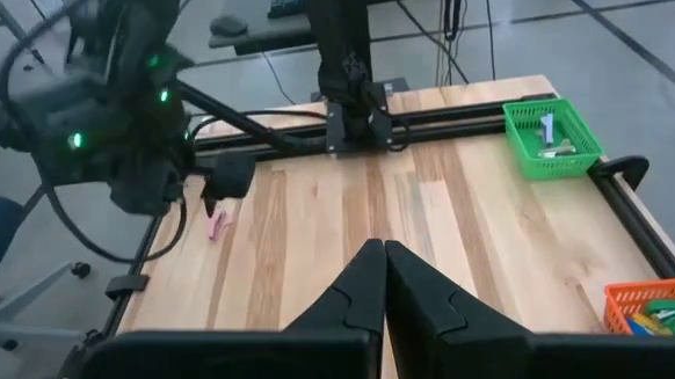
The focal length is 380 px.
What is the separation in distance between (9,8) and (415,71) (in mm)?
3760

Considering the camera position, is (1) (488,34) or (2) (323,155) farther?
(1) (488,34)

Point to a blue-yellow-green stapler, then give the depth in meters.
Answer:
[661,316], 0.397 meters

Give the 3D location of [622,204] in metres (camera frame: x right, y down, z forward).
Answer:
(0.413, 0.022, 0.530)

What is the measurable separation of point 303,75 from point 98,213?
1534 millimetres

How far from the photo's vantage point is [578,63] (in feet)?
7.605

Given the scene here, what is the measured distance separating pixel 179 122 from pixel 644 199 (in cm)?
186.5

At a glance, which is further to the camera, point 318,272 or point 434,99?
point 434,99

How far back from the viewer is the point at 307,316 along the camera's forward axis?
6.4 cm

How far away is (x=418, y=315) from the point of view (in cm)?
6.9

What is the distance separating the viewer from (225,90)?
8.872ft

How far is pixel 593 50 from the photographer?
2.396 meters

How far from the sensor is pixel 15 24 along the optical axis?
3485 millimetres

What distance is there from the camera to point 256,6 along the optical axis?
1136 millimetres

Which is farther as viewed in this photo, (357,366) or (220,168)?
(220,168)

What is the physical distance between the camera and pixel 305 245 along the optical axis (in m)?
0.582

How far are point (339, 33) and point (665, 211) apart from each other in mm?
1665

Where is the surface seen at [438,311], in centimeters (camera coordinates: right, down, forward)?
(1.8, 2.1, 6.5)
